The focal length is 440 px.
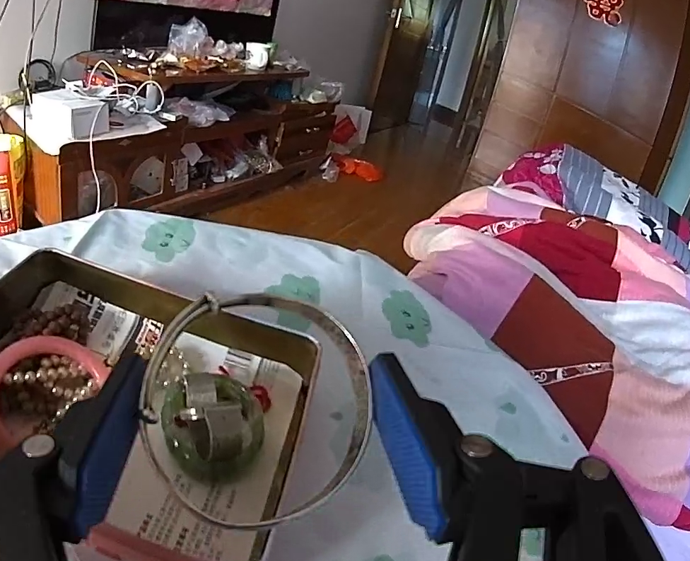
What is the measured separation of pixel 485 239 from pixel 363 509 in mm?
498

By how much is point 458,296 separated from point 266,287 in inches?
11.83

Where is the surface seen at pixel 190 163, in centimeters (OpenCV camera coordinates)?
(-53.6, -41.2, 141.7)

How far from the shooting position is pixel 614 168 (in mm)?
2430

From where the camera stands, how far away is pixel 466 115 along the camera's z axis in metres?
4.11

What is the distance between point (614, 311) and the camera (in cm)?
61.3

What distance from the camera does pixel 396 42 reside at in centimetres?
291.5

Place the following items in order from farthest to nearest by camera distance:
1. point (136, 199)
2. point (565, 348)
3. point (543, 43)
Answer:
point (543, 43), point (136, 199), point (565, 348)

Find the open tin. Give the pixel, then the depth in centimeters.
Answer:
(313, 354), 25.1 centimeters

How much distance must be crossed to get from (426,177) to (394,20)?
120.2 centimetres

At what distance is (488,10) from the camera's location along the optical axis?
11.699ft

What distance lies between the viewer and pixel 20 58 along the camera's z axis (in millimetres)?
958

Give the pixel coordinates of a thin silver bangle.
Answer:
[355,439]

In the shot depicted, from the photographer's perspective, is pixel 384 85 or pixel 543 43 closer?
pixel 543 43

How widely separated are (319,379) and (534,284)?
0.38 meters

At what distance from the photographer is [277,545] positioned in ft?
0.61

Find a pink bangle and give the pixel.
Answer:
(41,358)

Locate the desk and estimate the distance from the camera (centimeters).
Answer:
(196, 262), 33.5 centimeters

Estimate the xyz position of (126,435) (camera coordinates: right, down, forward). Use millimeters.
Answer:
(-47, 36, 84)

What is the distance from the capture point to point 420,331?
349mm

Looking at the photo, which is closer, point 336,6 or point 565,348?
point 565,348
